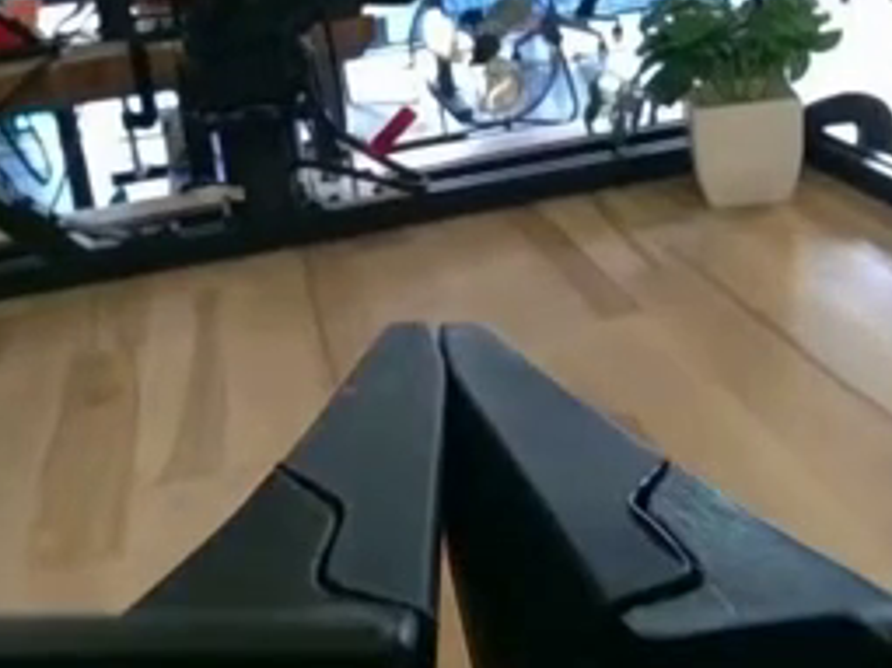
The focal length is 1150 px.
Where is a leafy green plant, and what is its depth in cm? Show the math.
Pixel: (725, 50)
Opposite edges: (640, 61), (828, 22)
Apparent span = sqrt((828 - 640)^2 + (61 - 22)^2) = 192 px
Physical span: about 11.3 cm
Distance = focal length * physical span / apparent span = 1150 * 11.3 / 192 = 67.7 cm
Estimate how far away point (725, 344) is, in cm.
54.4
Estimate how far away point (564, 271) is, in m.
0.66
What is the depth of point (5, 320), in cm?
72.4
